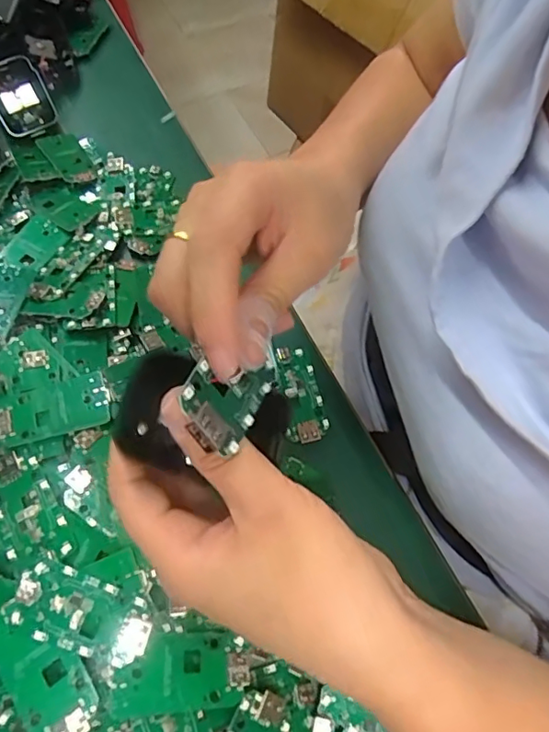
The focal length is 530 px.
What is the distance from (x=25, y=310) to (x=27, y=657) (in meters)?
0.194

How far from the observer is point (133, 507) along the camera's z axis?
20.0 cm

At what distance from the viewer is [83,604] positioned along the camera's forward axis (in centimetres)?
26.3

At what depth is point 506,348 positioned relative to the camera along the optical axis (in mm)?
198

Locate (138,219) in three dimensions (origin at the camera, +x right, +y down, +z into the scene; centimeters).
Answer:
(-10.4, -11.3, 38.7)

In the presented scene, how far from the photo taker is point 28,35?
0.431m

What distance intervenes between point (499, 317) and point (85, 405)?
22.3 cm

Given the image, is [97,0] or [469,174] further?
[97,0]

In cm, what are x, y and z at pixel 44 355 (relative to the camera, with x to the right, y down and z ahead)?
(-14.0, -0.8, 31.8)

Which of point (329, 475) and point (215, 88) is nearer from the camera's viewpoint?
point (329, 475)

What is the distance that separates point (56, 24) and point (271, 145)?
1017mm

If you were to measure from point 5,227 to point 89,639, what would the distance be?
0.910 ft

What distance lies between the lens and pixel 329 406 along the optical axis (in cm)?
34.8

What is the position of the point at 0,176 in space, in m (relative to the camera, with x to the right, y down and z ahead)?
(-0.216, -0.151, 0.392)

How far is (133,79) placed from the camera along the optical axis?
1.561ft

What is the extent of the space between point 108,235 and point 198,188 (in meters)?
0.192

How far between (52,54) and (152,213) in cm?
21.3

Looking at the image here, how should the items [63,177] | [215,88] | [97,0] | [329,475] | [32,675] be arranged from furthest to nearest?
1. [215,88]
2. [97,0]
3. [63,177]
4. [329,475]
5. [32,675]

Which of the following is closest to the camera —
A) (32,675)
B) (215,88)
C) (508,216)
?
(508,216)

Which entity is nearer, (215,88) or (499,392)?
(499,392)

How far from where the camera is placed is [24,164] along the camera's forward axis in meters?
0.396

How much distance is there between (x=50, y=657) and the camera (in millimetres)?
253

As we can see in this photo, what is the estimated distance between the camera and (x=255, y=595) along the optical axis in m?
0.178
